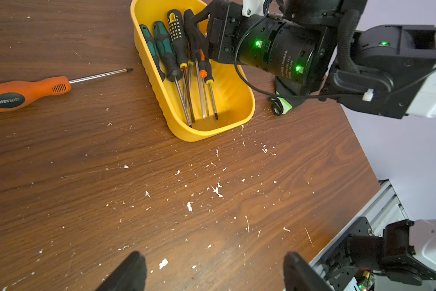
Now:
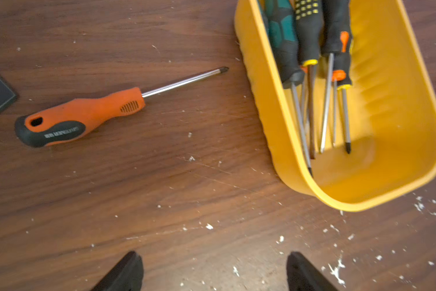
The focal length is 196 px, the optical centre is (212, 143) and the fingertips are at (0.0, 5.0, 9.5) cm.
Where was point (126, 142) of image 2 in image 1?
[57, 114]
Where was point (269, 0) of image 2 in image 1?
[155, 29]
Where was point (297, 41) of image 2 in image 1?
[174, 53]
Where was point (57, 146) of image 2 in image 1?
out of view
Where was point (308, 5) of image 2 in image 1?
[176, 33]
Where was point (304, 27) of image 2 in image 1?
[176, 45]
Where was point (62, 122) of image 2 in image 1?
[7, 93]
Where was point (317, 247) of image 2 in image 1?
[203, 176]
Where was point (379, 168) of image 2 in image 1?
[232, 124]
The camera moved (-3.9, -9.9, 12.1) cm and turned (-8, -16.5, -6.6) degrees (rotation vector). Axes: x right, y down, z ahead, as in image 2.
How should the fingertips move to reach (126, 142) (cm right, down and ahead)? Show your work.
Match in image 1: (57, 114)
Lens distortion: small
With the camera's turn undone = (57, 114) rotated by (8, 16.5, 6.6) degrees = (135, 79)
Shift in y = 79 - 142 = -63 px
Pixels from centre = 79 - 143 = -64 px
Depth = (focal length * move down - pixels from centre * move ahead) / shift = (196 * (-9.9) - (-64) * 12.1) / (-63) = (-1940.4 - (-774.4)) / (-63) = -1166 / (-63) = 18.5 cm
Right of the camera = (x - centre x) * depth / focal length = (126 - 212) * 18.5 / 196 = -8.1 cm
Down from the camera = (y - centre y) * depth / focal length = (142 - 143) * 18.5 / 196 = -0.1 cm
From the fingertips = (right, down, depth) - fingertips = (-8.1, -0.1, 18.5) - (0.0, 5.0, 9.5) = (-8.1, -5.1, 9.0) cm
Between the fingers? no
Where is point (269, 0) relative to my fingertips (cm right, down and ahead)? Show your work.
Match in image 1: (155, 29)
Lens distortion: small
With the camera's turn undone = (155, 29) rotated by (8, 16.5, 6.6) degrees = (226, -10)
Shift in x = 226 - 269 = -43 px
Pixels from centre = 226 - 212 = 14 px
Depth = (focal length * move right - pixels from centre * move ahead) / shift = (196 * (-3.9) - 14 * 12.1) / (-43) = (-764.4 - 169.4) / (-43) = -933.8 / (-43) = 21.7 cm
Right of the camera ≈ 6.4 cm
Down from the camera ≈ -14.9 cm
From the fingertips = (right, down, depth) - fingertips = (6.4, -14.9, 21.7) - (0.0, 5.0, 9.5) = (6.4, -19.9, 12.2) cm
Between the fingers? no
